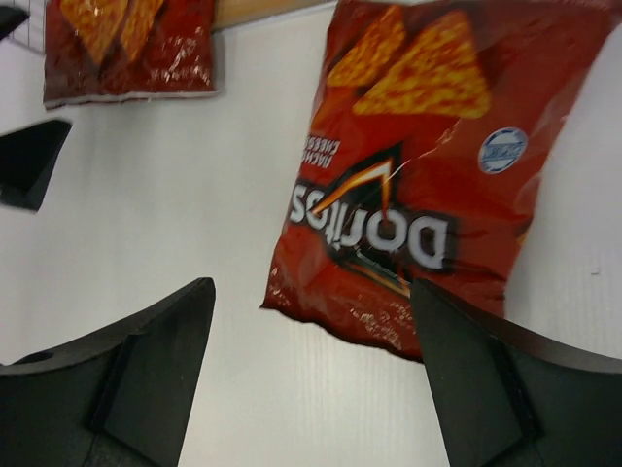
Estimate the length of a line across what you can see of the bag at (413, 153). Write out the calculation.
Physical span ≈ 13.0 cm
Edge pixels: (311, 124), (537, 189)
Apparent span = √((537 - 311)² + (189 - 124)²) = 235 px
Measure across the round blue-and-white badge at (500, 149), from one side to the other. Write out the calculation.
Physical span ≈ 1.8 cm
Edge pixels: (488, 137), (514, 163)
Apparent span = √((514 - 488)² + (163 - 137)²) = 37 px
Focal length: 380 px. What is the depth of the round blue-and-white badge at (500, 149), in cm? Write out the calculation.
Distance = focal length · physical span / apparent span = 380 · 1.8 / 37 = 18.5 cm
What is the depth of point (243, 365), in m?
0.303
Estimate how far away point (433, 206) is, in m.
0.195
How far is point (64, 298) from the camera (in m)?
0.383
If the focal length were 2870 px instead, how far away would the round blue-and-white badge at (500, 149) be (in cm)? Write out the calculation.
Distance = focal length · physical span / apparent span = 2870 · 1.8 / 37 = 139.6 cm
